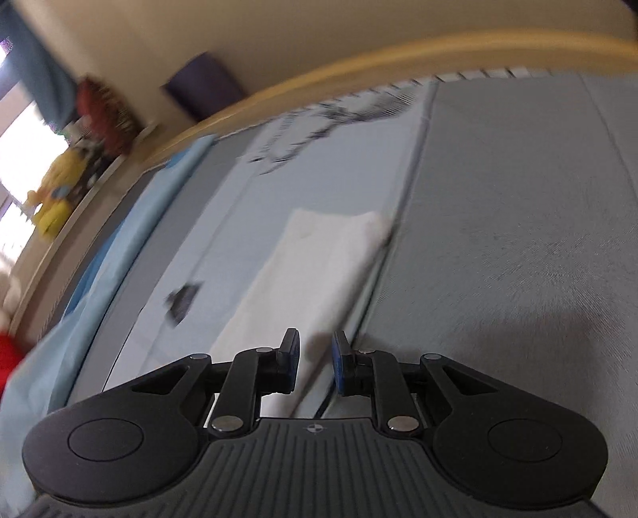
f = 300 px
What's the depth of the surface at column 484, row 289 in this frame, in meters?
0.157 meters.
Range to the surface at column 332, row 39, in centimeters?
67.3 centimeters.
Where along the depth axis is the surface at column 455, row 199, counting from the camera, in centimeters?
20.5 centimeters.
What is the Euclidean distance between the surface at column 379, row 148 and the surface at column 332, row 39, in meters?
0.655 meters.
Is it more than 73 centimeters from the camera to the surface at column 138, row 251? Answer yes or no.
No.
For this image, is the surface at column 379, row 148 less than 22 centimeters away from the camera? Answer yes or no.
No.
